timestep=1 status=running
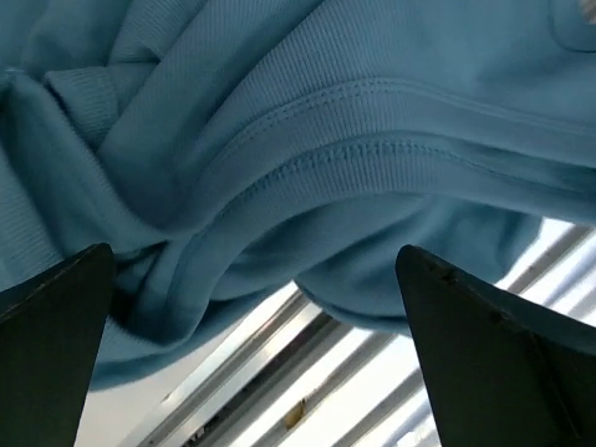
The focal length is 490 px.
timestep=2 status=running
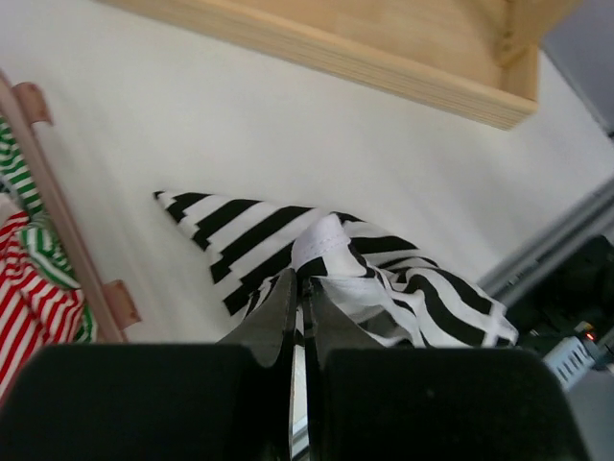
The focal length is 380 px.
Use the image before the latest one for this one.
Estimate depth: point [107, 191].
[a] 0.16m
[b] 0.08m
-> a
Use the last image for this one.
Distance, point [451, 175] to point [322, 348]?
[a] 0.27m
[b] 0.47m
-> b
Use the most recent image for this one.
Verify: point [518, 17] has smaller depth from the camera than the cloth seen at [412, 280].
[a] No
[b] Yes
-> a
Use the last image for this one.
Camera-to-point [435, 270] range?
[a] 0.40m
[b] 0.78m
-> a
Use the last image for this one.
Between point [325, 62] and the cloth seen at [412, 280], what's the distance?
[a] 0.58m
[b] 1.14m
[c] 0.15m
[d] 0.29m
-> d
